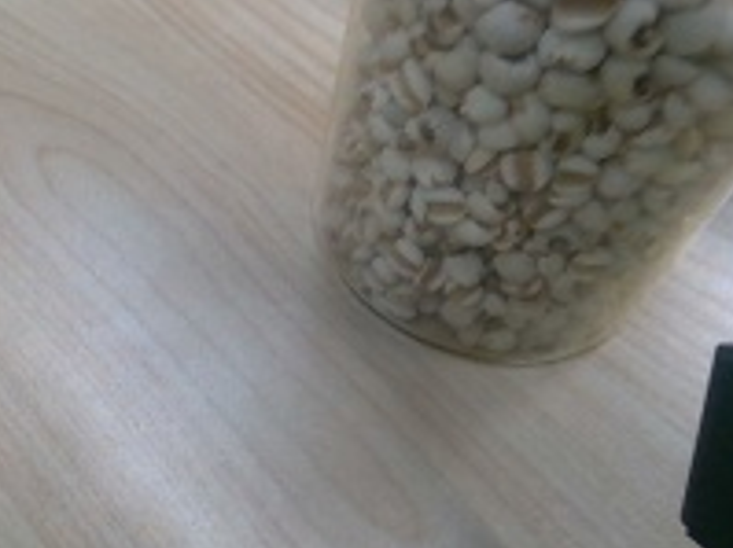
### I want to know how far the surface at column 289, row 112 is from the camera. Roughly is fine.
0.15 m

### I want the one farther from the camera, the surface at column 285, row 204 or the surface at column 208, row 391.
the surface at column 285, row 204

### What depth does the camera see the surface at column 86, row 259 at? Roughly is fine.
0.12 m

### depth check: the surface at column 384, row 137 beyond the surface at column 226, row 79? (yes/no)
no

